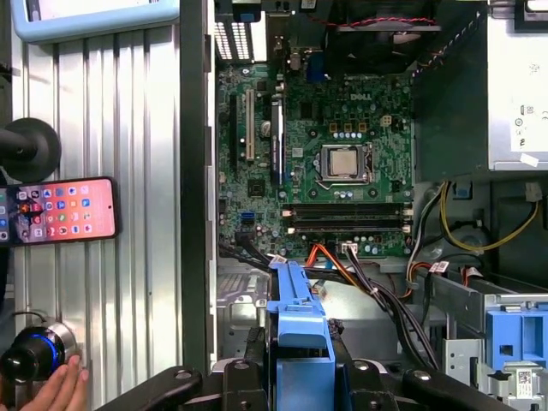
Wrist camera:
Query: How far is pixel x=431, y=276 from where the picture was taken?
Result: 362 millimeters
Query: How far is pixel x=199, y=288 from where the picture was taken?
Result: 267 millimeters
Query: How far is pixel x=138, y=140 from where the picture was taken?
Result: 439 millimeters
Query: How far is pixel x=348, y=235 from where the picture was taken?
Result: 418 millimeters
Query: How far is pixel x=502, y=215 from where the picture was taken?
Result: 413 millimeters
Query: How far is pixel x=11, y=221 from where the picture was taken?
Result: 428 millimeters
